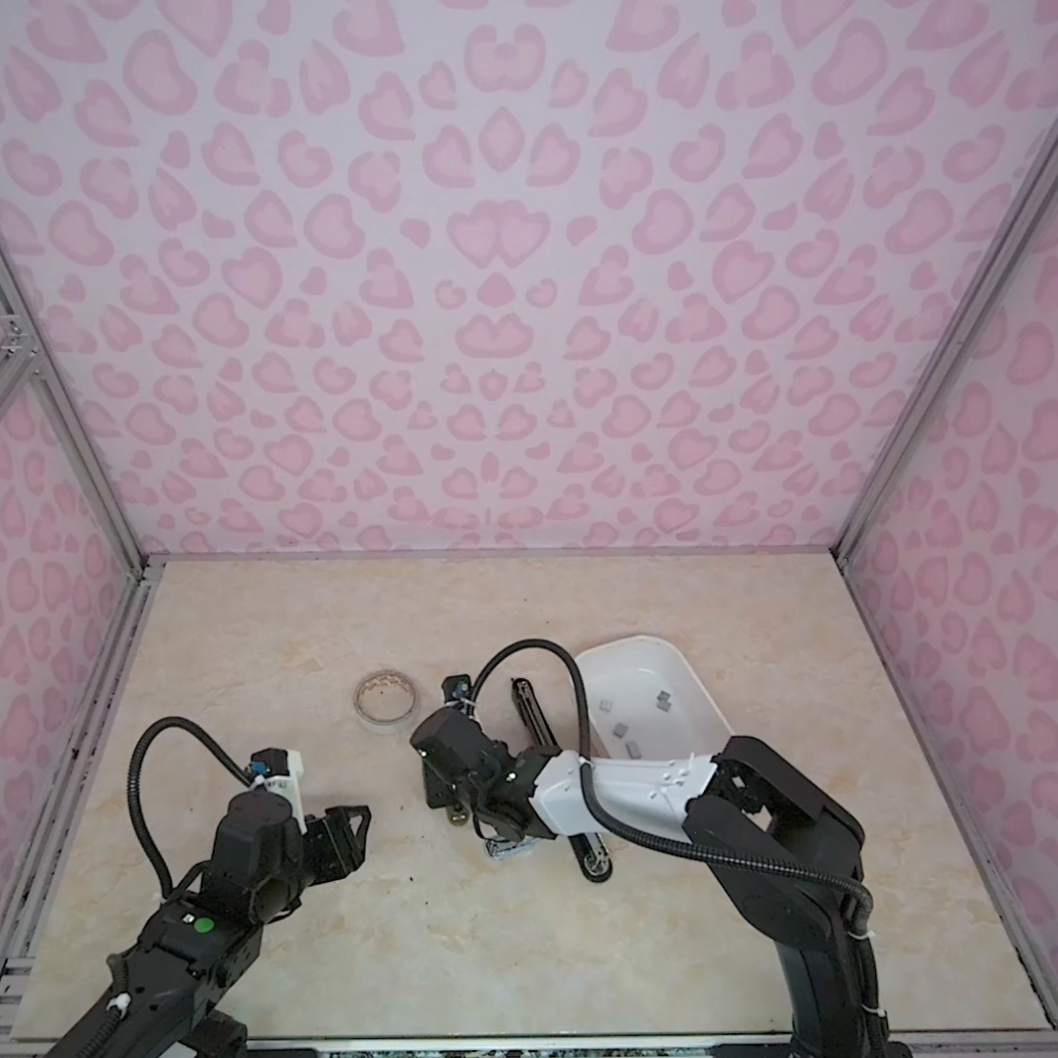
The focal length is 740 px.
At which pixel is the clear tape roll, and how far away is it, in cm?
(384, 696), 105.6 cm
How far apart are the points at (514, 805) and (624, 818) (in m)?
0.121
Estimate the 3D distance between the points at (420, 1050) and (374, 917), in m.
0.147
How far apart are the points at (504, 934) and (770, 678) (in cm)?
53.2
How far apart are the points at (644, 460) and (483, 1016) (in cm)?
79.1
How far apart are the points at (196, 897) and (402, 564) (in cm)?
68.5
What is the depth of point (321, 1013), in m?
0.806
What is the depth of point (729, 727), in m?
0.947
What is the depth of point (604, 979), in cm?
81.8
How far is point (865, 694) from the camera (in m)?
1.059
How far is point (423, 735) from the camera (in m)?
0.751
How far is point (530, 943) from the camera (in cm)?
84.4
